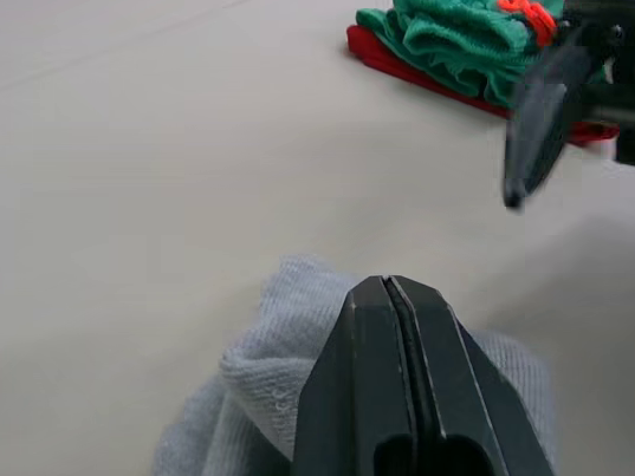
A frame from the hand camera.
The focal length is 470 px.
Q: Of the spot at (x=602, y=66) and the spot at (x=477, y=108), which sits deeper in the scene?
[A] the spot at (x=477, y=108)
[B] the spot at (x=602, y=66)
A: [A] the spot at (x=477, y=108)
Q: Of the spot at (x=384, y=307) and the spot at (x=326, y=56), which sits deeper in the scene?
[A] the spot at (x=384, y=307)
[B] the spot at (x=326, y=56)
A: [B] the spot at (x=326, y=56)
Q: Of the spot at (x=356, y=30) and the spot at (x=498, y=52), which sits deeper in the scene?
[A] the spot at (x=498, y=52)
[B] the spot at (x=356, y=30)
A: [B] the spot at (x=356, y=30)
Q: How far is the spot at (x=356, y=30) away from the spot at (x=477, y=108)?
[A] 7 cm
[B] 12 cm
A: [B] 12 cm
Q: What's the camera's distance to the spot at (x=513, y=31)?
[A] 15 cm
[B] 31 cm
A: [B] 31 cm
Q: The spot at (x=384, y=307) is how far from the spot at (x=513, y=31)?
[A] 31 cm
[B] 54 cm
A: [A] 31 cm
